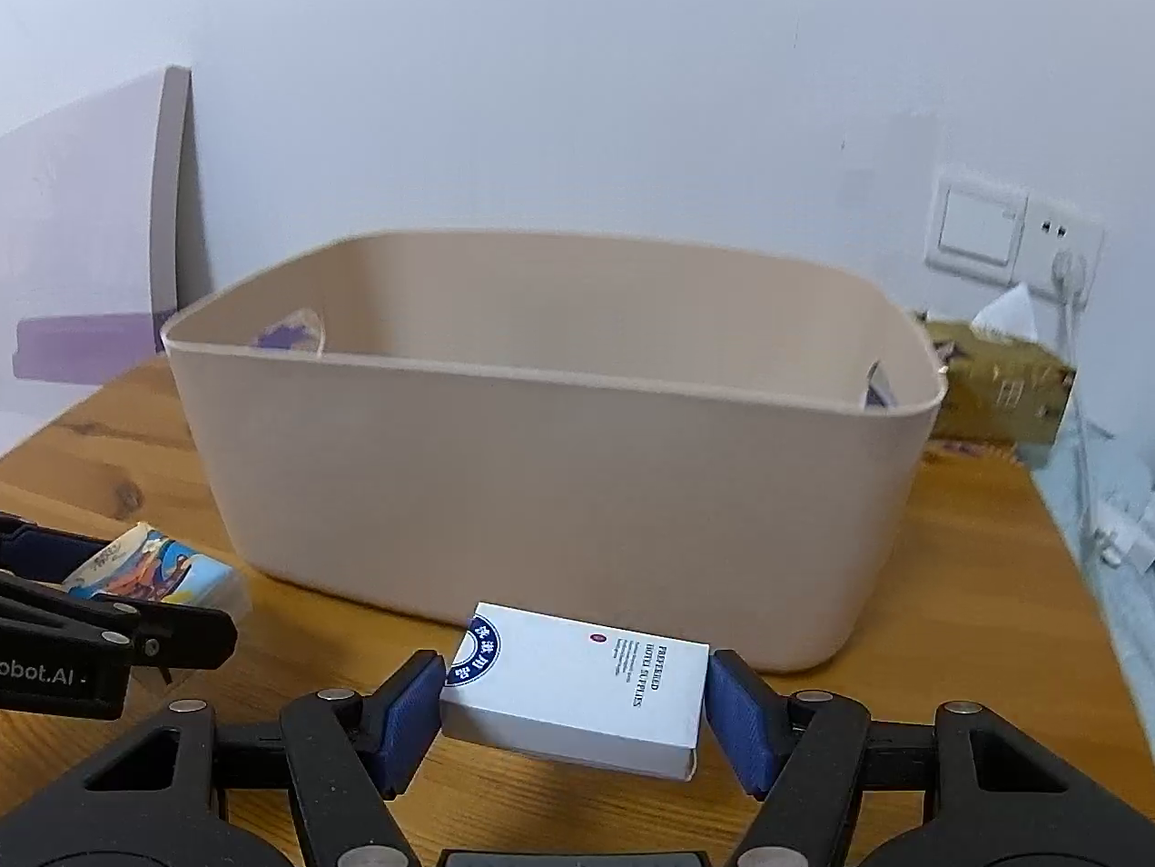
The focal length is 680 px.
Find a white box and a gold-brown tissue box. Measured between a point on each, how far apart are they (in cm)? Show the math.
White box: pixel (584, 701), depth ≈ 12.9 cm
Gold-brown tissue box: pixel (1000, 388), depth ≈ 38.9 cm
Difference across the image ≈ 30.6 cm
Depth difference = 38.9 - 12.9 = 26.0 cm
Straight-line distance = √(difference across the image² + depth difference²) = √(30.6² + 26.0²) = 40.2 cm
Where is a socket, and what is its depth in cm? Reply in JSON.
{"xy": [1060, 238], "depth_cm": 45.7}
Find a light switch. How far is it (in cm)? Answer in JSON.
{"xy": [978, 224], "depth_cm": 47.9}
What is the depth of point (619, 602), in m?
0.227
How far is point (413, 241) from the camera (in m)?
0.366
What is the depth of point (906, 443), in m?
0.178
